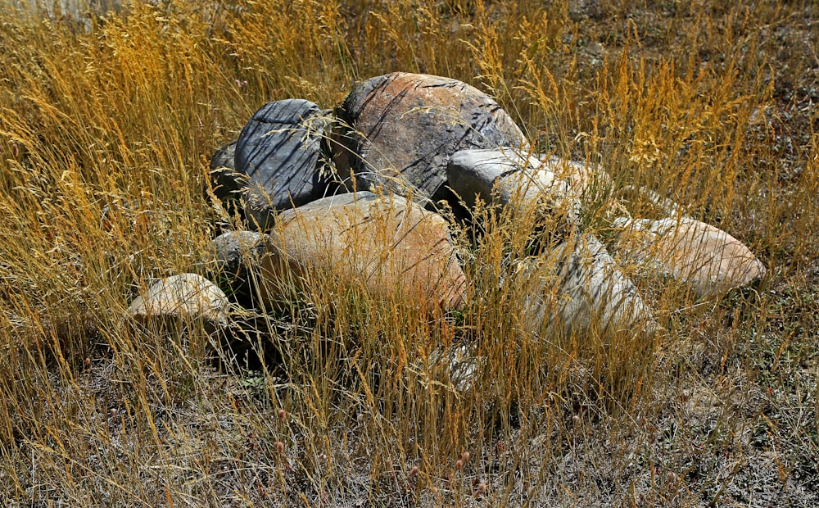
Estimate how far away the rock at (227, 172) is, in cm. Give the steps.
Edges: (221, 147), (232, 211)
Actual span ≈ 34.5 cm
Span in pixels = √((232 - 221)² + (211 - 147)²) = 65 px
Focal length ≈ 680 px
Depth = focal length · actual span / span in pixels = 680 · 34.5 / 65 = 360.9 cm
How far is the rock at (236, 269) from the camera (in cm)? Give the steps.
Edges: (245, 230), (245, 307)
Actual span ≈ 33.9 cm
Span in pixels = 307 - 230 = 77 px
Depth = focal length · actual span / span in pixels = 680 · 33.9 / 77 = 299.4 cm
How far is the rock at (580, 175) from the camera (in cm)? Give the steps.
Edges: (544, 166), (611, 181)
Actual span ≈ 30.8 cm
Span in pixels = √((611 - 544)² + (181 - 166)²) = 69 px
Depth = focal length · actual span / span in pixels = 680 · 30.8 / 69 = 303.5 cm
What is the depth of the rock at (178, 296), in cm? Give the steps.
Edges: (131, 302), (229, 312)
Actual span ≈ 37.8 cm
Span in pixels = √((229 - 131)² + (312 - 302)²) = 99 px
Depth = focal length · actual span / span in pixels = 680 · 37.8 / 99 = 259.6 cm
